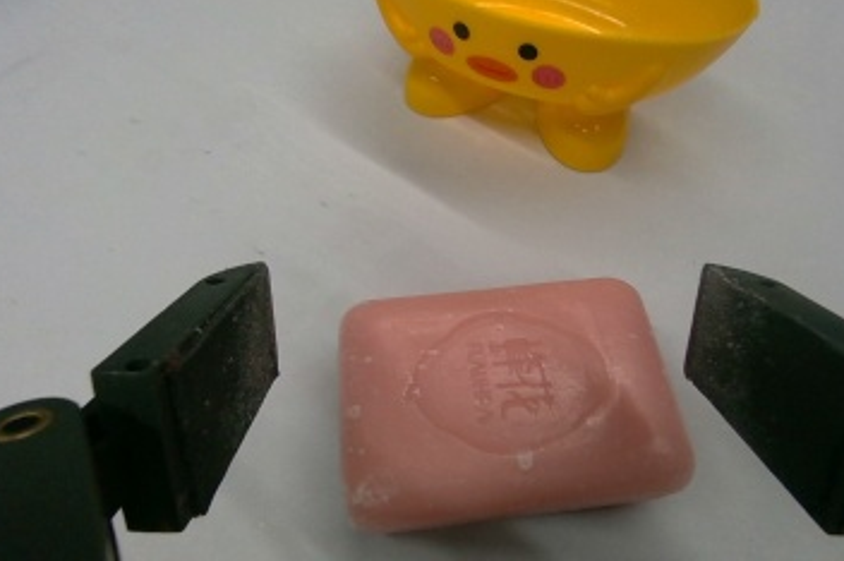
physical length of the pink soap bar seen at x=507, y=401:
3 in
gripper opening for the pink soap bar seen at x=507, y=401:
2 in
